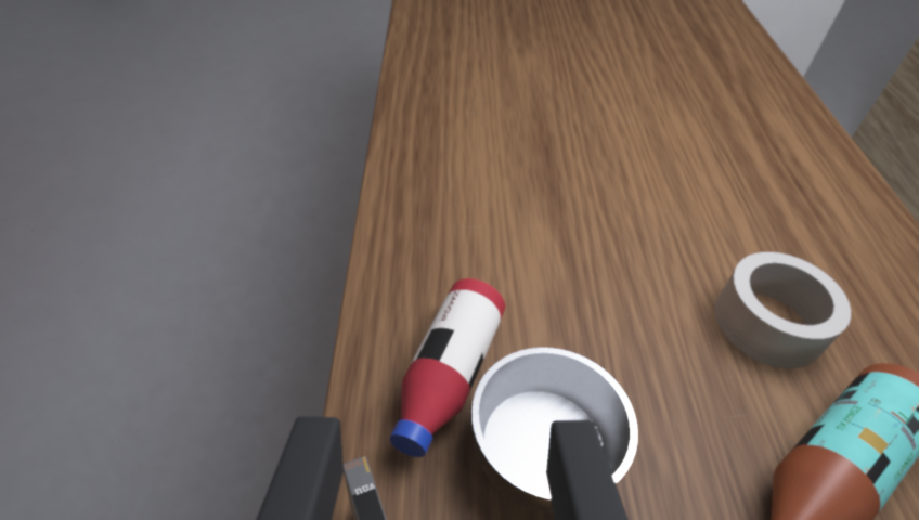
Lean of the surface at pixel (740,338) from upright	0 degrees
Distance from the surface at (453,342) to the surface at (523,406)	3.3 in
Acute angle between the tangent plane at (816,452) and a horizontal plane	42 degrees
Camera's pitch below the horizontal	47 degrees
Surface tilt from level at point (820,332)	1 degree
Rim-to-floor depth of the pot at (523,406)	1.8 in
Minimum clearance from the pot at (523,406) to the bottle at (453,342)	0.4 in
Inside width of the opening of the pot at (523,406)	4.5 in
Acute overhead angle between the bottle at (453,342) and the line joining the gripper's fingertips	69 degrees
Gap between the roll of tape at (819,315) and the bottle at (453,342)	8.5 in
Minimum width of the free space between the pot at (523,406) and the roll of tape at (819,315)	6.4 in
